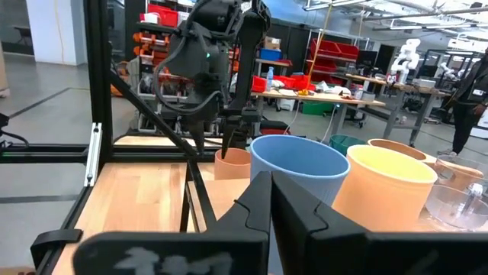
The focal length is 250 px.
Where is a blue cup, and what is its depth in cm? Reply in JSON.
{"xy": [293, 155], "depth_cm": 23.8}
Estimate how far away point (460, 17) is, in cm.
425.0
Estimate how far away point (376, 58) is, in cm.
443.2
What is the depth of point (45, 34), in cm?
463.7
